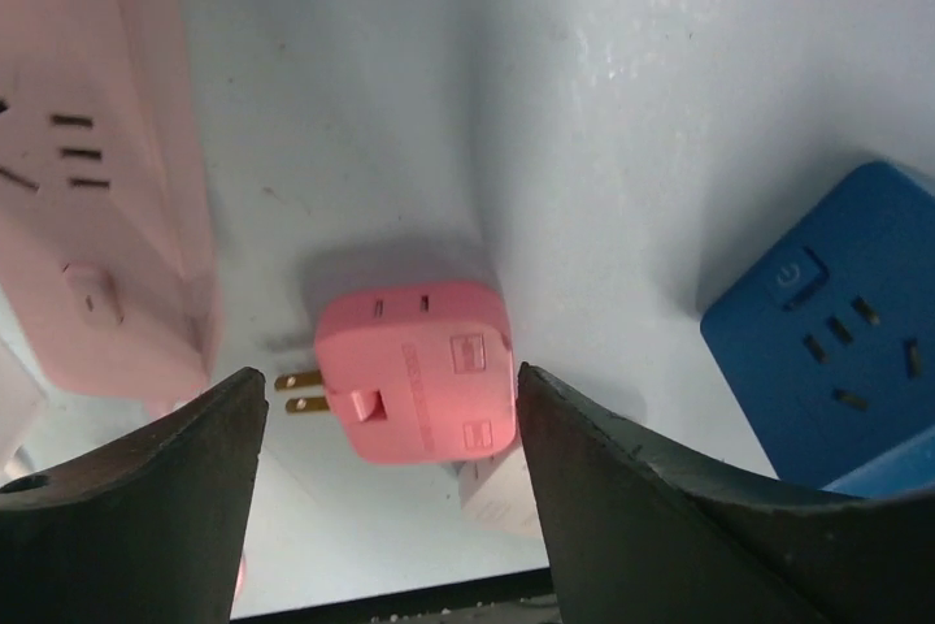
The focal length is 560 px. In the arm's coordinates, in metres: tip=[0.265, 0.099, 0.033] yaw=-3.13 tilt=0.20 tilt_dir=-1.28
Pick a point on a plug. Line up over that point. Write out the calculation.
Plug: pixel (413, 343)
Spot straight below the gripper: (392, 356)
Error right in the image ≈ 0.005 m
Error up in the image ≈ 0.005 m
Image right, in the arm's axes = (cos(yaw), sin(yaw)) = (cos(-3.13), sin(-3.13)) = (-1.000, -0.012)
Image up, in the arm's axes = (-sin(yaw), cos(yaw)) = (0.012, -1.000)
Move = error right × image right + error up × image up = 0.005 × (-1.000, -0.012) + 0.005 × (0.012, -1.000) = (-0.005, -0.005) m
Target = tip + move = (0.265, 0.099) + (-0.005, -0.005) = (0.260, 0.094) m
Distance to move = √((-0.005)² + (-0.005)²) = 0.007 m
Lined up before moving (within 0.02 m)? 0.007 < 0.02, so yes
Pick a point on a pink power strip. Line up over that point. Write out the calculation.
Pink power strip: pixel (46, 81)
Spot straight below the gripper: (392, 356)
Error right in the image ≈ -0.058 m
Error up in the image ≈ 0.079 m
Image right, in the arm's axes = (cos(yaw), sin(yaw)) = (cos(-3.13), sin(-3.13)) = (-1.000, -0.012)
Image up, in the arm's axes = (-sin(yaw), cos(yaw)) = (0.012, -1.000)
Move = error right × image right + error up × image up = -0.058 × (-1.000, -0.012) + 0.079 × (0.012, -1.000) = (0.059, -0.078) m
Target = tip + move = (0.265, 0.099) + (0.059, -0.078) = (0.324, 0.021) m
Distance to move = √(0.059² + (-0.078)²) = 0.098 m
Lined up before moving (within 0.02 m)? 0.098 ≥ 0.02, so no
